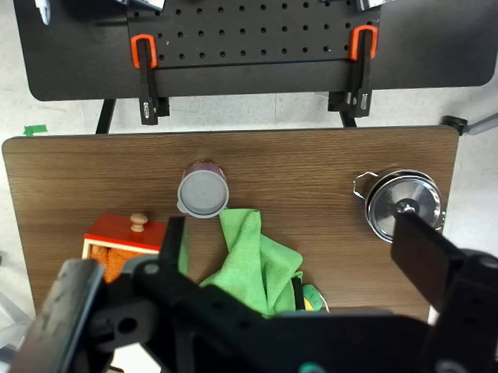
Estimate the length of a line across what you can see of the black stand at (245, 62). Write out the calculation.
Real size ≈ 62.0 cm
Endpoints: (24, 62), (495, 62)
Size in pixels = 495 − 24 = 471 px
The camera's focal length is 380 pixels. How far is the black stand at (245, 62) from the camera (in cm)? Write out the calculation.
Distance = focal length × real size ÷ size in pixels = 380 × 62.0 ÷ 471 = 50.0 cm
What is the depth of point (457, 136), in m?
0.53
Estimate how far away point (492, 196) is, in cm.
135.2
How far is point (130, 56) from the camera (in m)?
0.49
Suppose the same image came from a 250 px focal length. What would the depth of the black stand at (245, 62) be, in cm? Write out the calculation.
Distance = focal length × real size ÷ size in pixels = 250 × 62.0 ÷ 471 = 32.9 cm
